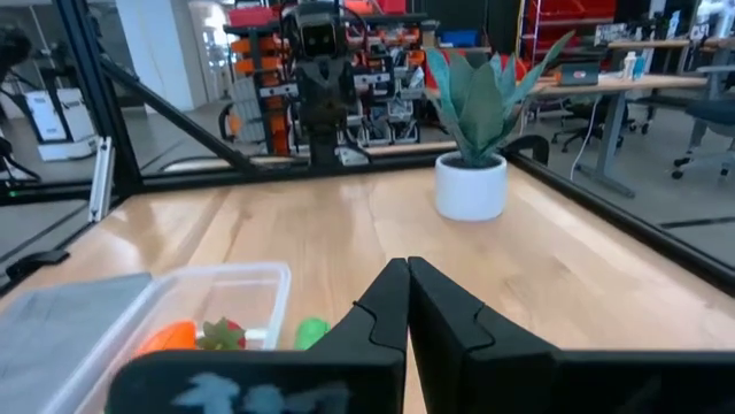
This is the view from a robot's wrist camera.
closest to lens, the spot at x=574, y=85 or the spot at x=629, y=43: spot at x=574, y=85
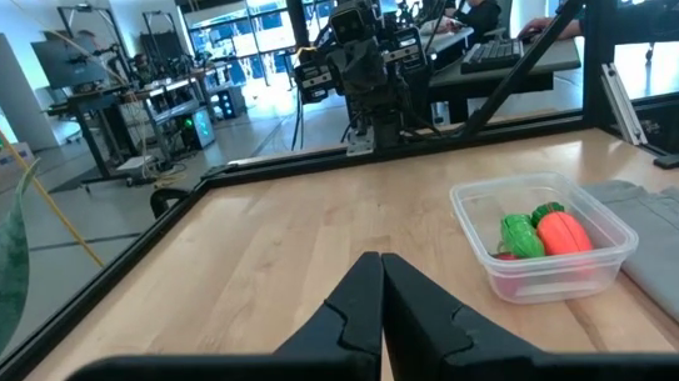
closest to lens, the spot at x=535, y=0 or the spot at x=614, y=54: spot at x=614, y=54
